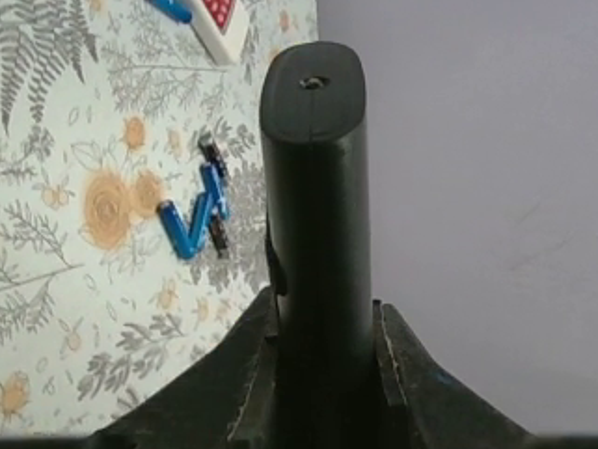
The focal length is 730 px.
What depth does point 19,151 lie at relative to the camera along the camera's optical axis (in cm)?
36.3

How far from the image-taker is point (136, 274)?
0.446 metres

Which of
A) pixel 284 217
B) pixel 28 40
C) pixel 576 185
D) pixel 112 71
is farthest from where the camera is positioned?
pixel 576 185

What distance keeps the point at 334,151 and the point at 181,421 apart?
0.036 m

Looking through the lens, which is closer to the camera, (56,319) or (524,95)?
(56,319)

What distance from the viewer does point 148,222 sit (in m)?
0.460

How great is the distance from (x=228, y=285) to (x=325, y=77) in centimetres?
46.2

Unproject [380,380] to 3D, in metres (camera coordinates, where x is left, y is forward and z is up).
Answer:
(-0.011, 0.100, -0.021)

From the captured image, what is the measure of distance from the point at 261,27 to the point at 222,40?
0.107m

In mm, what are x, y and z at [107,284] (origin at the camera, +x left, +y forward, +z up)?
(108, 419, -34)

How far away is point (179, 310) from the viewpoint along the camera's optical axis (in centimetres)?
48.7

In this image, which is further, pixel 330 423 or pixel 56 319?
pixel 56 319

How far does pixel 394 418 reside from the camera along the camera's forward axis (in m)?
0.087

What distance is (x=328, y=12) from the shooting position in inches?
31.39

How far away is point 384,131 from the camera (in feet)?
2.572

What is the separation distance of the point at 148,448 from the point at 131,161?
38.6cm

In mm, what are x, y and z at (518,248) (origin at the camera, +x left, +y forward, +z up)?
(-228, 745, -25)

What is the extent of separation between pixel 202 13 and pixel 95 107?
12.8 cm

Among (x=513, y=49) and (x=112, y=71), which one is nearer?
(x=112, y=71)

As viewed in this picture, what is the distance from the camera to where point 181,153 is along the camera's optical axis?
500 mm

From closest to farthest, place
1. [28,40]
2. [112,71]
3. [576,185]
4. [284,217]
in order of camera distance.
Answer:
[284,217] → [28,40] → [112,71] → [576,185]

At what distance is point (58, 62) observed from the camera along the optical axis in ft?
1.288

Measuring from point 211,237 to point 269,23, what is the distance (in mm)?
223
